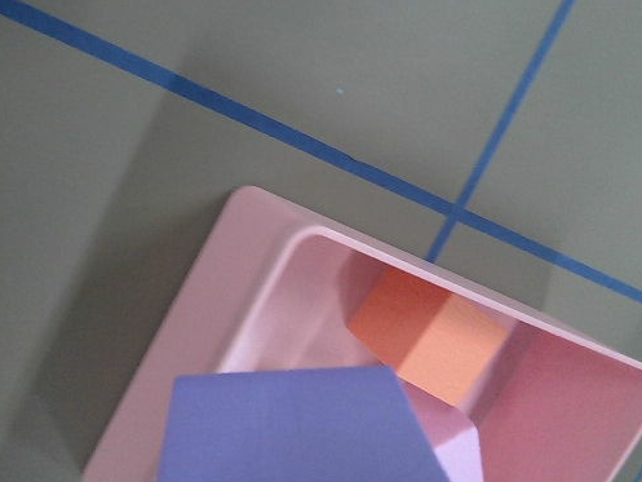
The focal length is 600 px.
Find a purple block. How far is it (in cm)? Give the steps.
Position in the image: (311, 429)
Edge pixels: (167, 430), (421, 430)
Size in pixels = 421 − 167 = 254 px
True size ≈ 5.6 cm
Depth = focal length × true size ÷ size in pixels = 600 × 5.6 ÷ 254 = 13.2 cm
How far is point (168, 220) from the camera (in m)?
0.354
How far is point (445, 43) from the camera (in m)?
0.387
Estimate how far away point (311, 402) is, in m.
0.141
